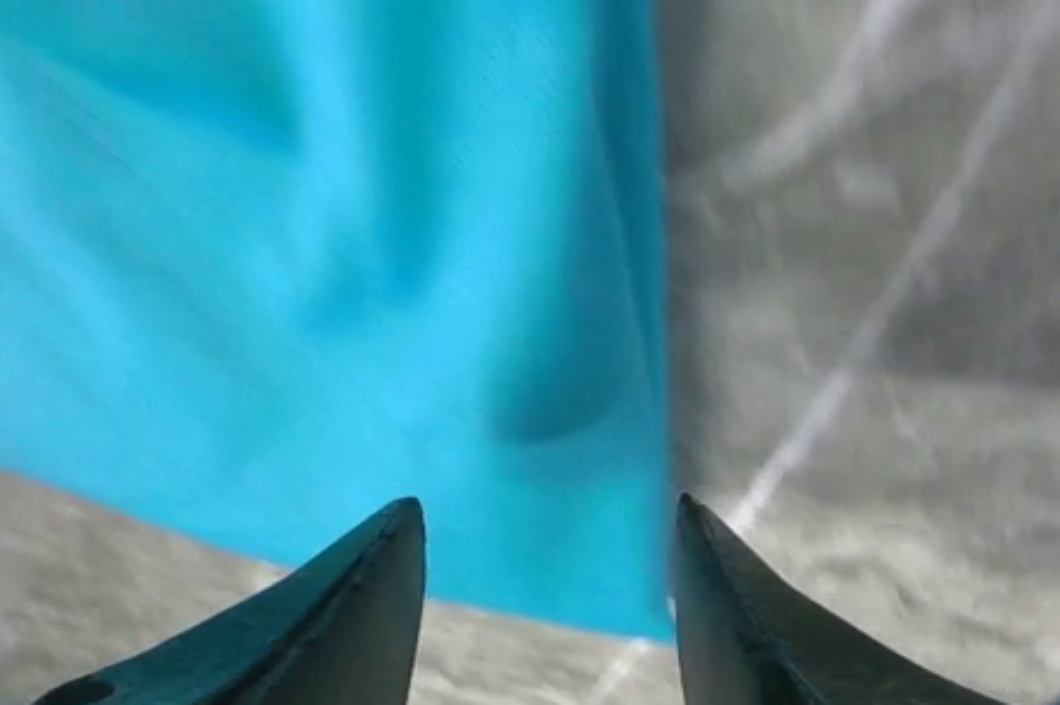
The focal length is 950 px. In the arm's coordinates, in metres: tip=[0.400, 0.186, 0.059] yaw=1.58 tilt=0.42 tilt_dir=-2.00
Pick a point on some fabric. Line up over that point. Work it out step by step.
Fabric: pixel (225, 153)
Spot straight below the gripper: (626, 385)
Error right in the picture ≈ -0.074 m
Error up in the picture ≈ 0.037 m
Picture right, in the arm's axes = (cos(yaw), sin(yaw)) = (cos(1.58), sin(1.58)) = (-0.009, 1.000)
Picture up, in the arm's axes = (-sin(yaw), cos(yaw)) = (-1.000, -0.009)
Move = error right × picture right + error up × picture up = -0.074 × (-0.009, 1.000) + 0.037 × (-1.000, -0.009) = (-0.036, -0.074) m
New position = tip + move = (0.400, 0.186) + (-0.036, -0.074) = (0.364, 0.112) m
Distance to move = √((-0.036)² + (-0.074)²) = 0.082 m
Lined up to begin with (within 0.02 m)? 0.082 ≥ 0.02, so no
